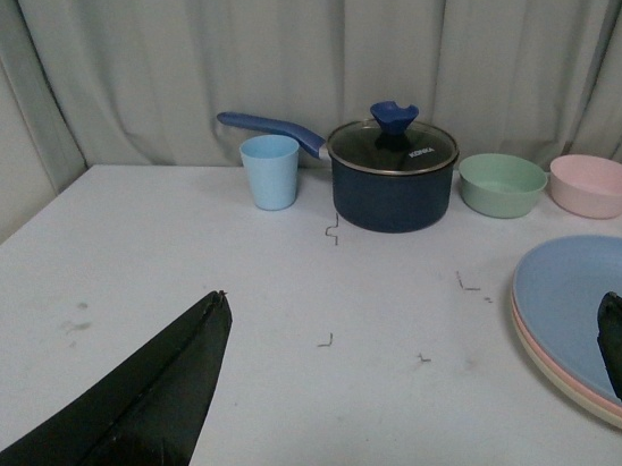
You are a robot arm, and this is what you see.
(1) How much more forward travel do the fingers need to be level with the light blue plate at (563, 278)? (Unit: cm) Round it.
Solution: About 29 centimetres, forward only.
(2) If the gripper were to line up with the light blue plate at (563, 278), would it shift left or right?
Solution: Right, judging by the image.
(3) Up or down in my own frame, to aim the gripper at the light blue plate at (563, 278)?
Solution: The gripper should go down.
